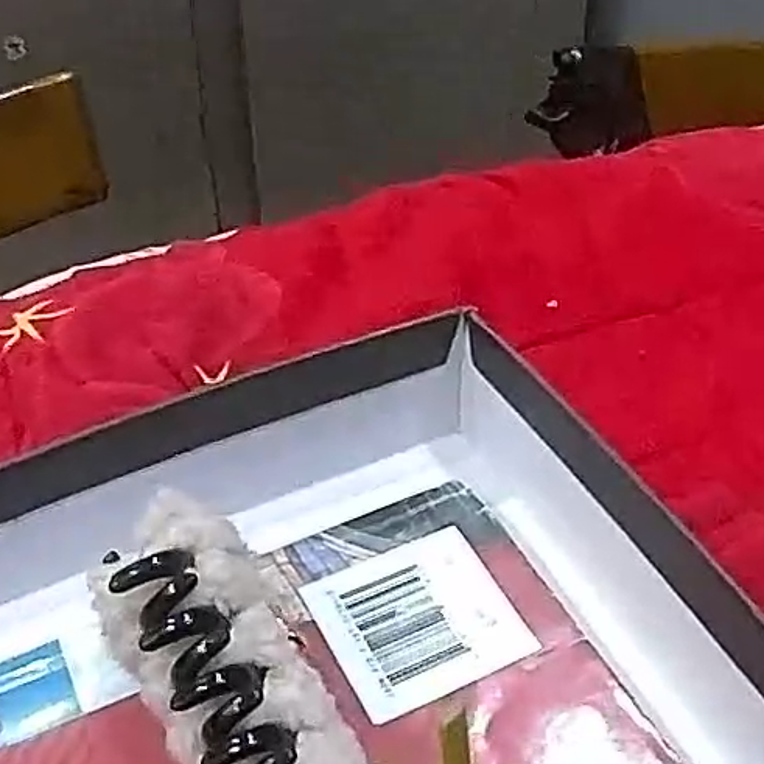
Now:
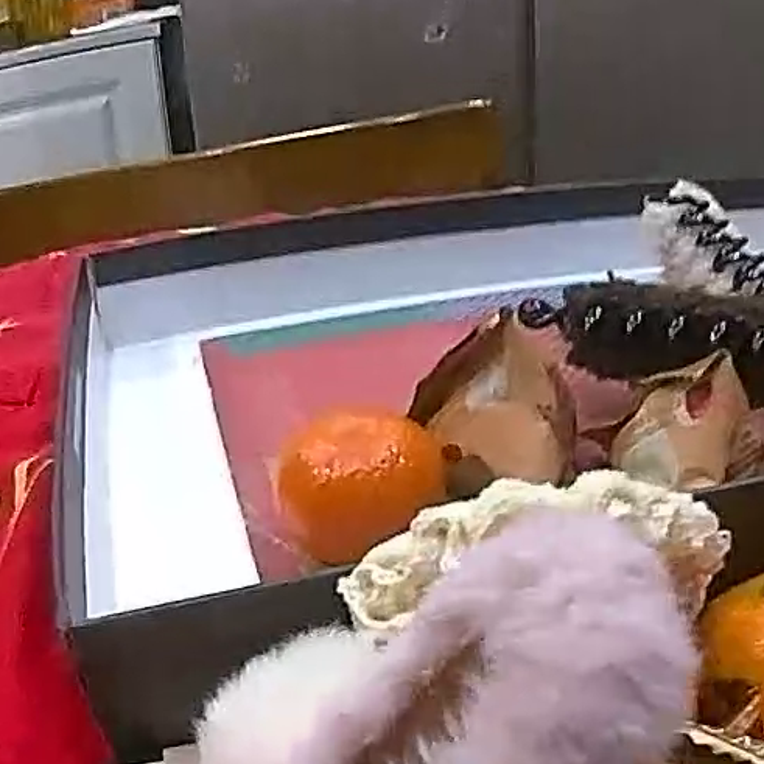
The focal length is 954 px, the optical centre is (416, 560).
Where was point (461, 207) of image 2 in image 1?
out of view
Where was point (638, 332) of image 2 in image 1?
out of view
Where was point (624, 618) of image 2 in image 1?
out of view
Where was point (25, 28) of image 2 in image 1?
out of view
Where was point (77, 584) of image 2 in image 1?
out of view
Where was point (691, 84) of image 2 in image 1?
out of view
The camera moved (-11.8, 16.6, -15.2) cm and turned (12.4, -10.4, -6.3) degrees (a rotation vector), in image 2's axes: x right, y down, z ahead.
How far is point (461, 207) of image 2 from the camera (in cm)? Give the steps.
In image 1: out of view, so can't triangulate
Estimated depth ≈ 35.0 cm
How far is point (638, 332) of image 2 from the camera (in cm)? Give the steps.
In image 1: out of view, so can't triangulate
Estimated depth ≈ 25.0 cm
